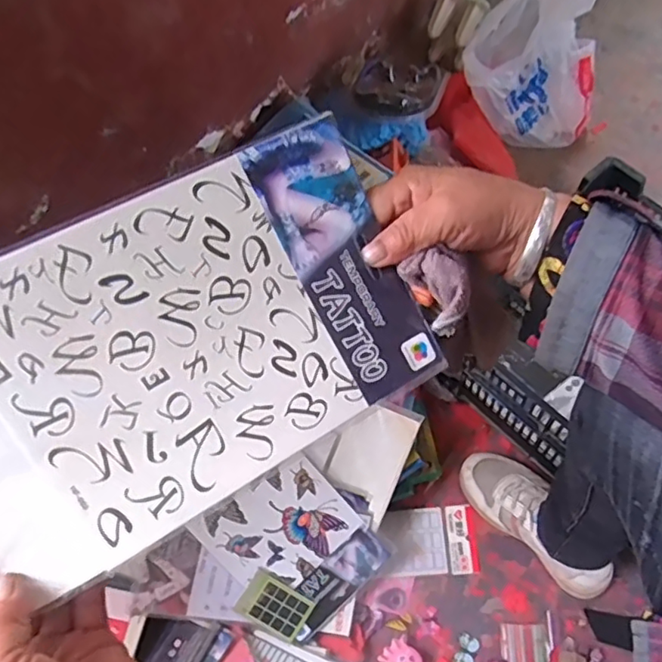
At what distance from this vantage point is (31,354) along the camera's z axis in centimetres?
31.2

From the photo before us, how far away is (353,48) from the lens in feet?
4.098

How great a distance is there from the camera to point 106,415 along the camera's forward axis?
0.318 metres

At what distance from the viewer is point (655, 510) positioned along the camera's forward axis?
394mm

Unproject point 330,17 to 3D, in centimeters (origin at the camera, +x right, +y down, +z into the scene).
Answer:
(0.6, -56.8, 114.9)

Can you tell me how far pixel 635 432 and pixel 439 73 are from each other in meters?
0.867

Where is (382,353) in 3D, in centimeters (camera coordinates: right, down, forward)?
(3.2, 1.4, 35.8)

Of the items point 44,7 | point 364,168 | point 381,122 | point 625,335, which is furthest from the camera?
point 381,122

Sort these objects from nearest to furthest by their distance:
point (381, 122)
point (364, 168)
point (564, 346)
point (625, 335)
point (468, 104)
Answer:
point (625, 335) → point (564, 346) → point (364, 168) → point (381, 122) → point (468, 104)

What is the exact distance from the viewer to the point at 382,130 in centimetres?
104.2

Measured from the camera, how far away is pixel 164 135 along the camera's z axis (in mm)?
921

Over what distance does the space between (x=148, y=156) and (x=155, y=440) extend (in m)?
0.683

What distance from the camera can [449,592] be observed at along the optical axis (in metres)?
0.740

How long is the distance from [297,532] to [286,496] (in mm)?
48

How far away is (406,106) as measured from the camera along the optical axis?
1.045m

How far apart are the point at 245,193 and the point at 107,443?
154 millimetres

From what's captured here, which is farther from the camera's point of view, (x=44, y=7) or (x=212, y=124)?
(x=212, y=124)

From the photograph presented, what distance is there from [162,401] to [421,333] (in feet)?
0.518

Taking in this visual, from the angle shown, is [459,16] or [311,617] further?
[459,16]

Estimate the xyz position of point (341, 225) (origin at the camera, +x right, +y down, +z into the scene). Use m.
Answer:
(0.007, -0.061, 0.355)

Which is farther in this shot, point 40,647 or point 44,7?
point 44,7

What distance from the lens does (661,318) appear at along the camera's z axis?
1.054 ft

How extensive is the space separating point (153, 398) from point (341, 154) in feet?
0.570
